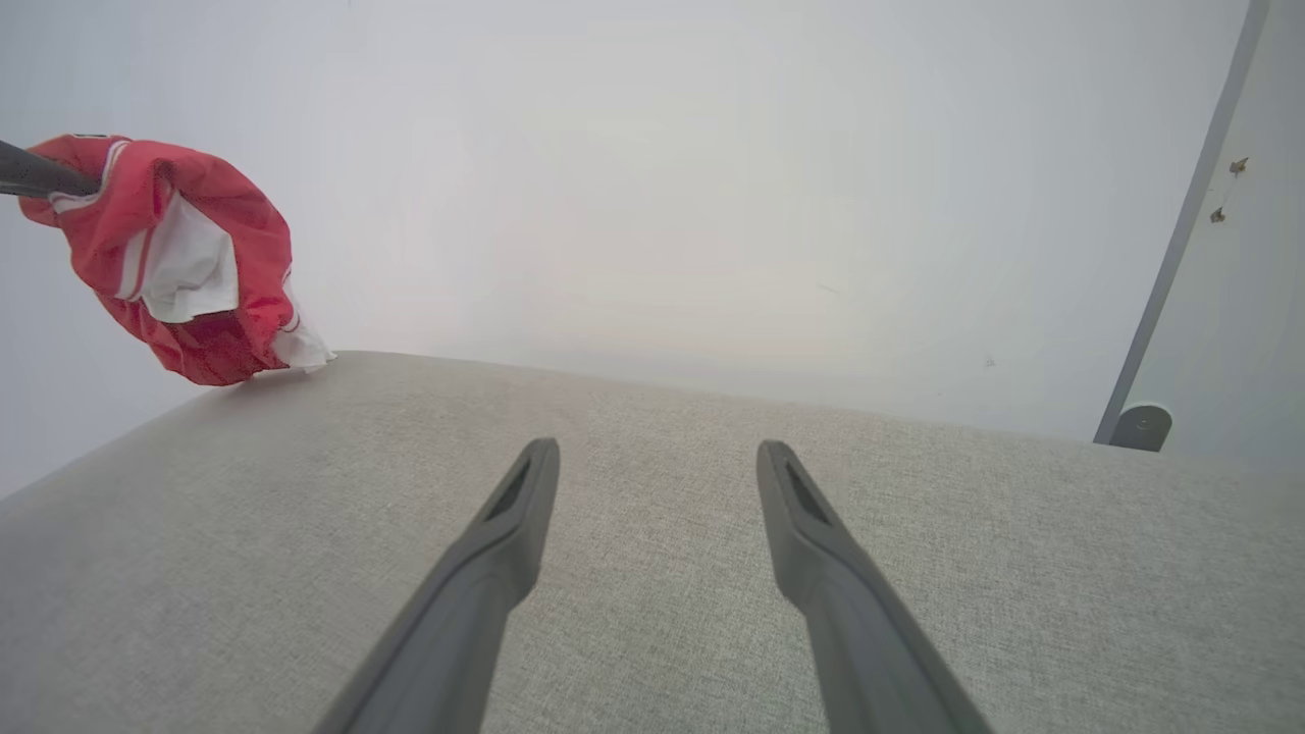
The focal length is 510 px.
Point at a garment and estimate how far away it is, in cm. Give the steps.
Location: (178, 232)
Endpoints: (111, 313), (256, 188)
Span in the image = √((256 - 111)² + (313 - 188)²) = 191 px
Physical span ≈ 14.5 cm
Distance = focal length × physical span / span in the image = 510 × 14.5 / 191 = 38.7 cm
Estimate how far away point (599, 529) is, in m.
0.249
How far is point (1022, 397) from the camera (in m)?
0.467
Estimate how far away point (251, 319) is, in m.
0.412
